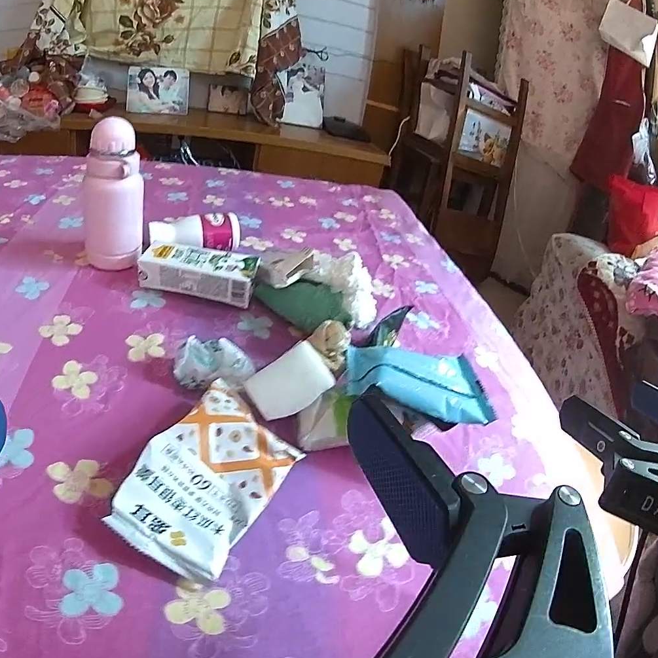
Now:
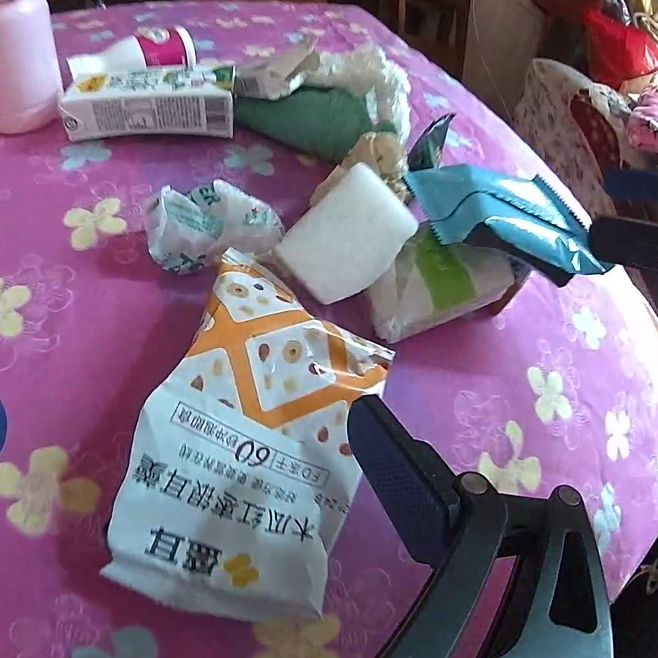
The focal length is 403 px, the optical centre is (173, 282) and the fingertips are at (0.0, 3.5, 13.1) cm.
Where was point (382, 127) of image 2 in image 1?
[342, 316]
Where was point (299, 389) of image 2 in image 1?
[235, 457]
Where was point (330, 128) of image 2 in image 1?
[311, 312]
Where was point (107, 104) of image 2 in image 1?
[169, 269]
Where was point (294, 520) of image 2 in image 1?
[214, 524]
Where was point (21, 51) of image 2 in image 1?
[119, 215]
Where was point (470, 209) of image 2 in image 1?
[373, 376]
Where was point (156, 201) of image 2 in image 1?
[184, 343]
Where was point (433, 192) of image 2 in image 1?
[358, 363]
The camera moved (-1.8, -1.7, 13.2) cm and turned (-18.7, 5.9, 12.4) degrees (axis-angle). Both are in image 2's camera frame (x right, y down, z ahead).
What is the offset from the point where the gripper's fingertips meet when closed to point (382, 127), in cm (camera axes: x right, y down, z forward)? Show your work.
Match in image 1: (342, 316)
Lens distortion: too large to triangulate
Estimated depth ≈ 20.5 cm
Right of the camera ≈ 12.5 cm
Down from the camera ≈ -9.3 cm
From the fingertips = (right, down, depth) − fingertips = (12.5, -9.3, 20.5) − (0.0, 3.5, 13.1) = (12.5, -12.8, 7.4) cm
Between the fingers? no
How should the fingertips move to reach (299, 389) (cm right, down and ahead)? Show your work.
Match in image 1: (235, 457)
Lens distortion: noticeable, but triangulation still works here
Corrected for the turn = (235, 457) rotated by (18.7, -5.9, -12.4) degrees = (209, 304)
Parallax in x = 209 − 299 = -90 px
Pixels from centre = 209 − 173 = 36 px
Depth = (focal length × move right − pixels from centre × move ahead) ÷ parallax = (403 × (-1.8) − 36 × 13.2) ÷ (-90) = (-725.4 − 475.2) ÷ (-90) = -1200.6 ÷ (-90) = 13.3 cm
Right of the camera ≈ 4.4 cm
Down from the camera ≈ 3.8 cm
From the fingertips = (right, down, depth) − fingertips = (4.4, 3.8, 13.3) − (0.0, 3.5, 13.1) = (4.4, 0.3, 0.2) cm
Between the fingers? maybe
